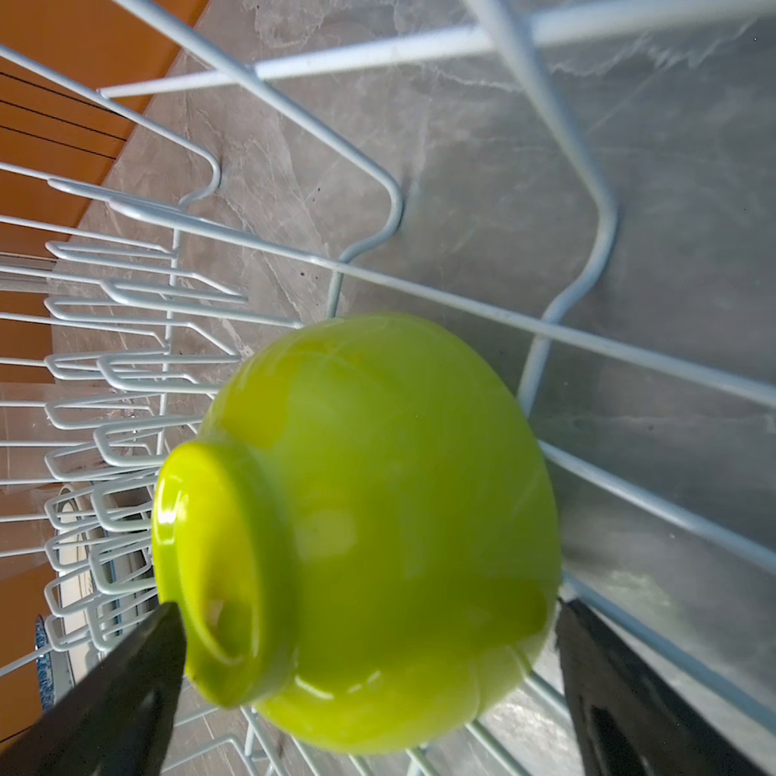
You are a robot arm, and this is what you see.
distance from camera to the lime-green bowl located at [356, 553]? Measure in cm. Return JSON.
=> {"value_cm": 7.9}
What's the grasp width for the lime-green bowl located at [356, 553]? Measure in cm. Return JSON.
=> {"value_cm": 8.4}
